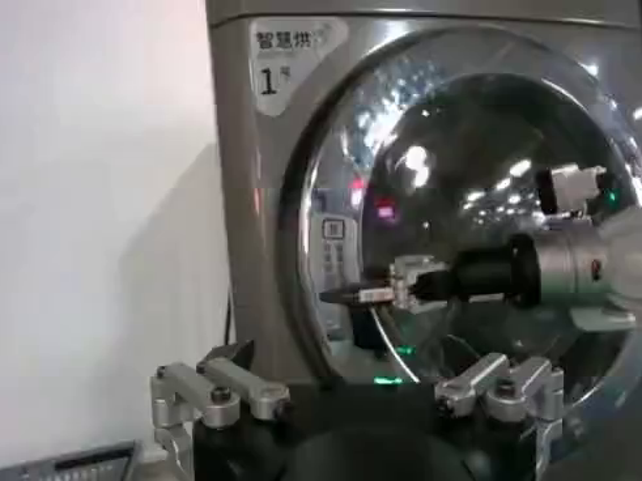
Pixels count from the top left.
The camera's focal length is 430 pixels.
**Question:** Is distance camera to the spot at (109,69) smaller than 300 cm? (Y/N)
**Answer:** Y

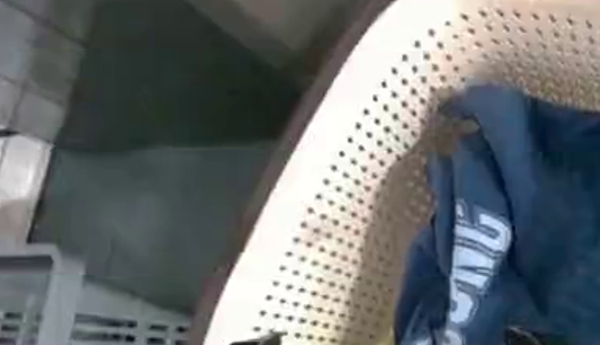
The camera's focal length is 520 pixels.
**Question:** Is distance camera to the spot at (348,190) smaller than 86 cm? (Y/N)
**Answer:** Y

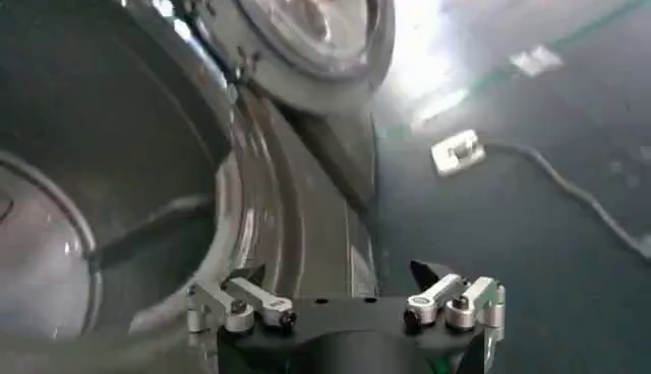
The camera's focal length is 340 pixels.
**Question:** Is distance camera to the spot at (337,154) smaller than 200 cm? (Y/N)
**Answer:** Y

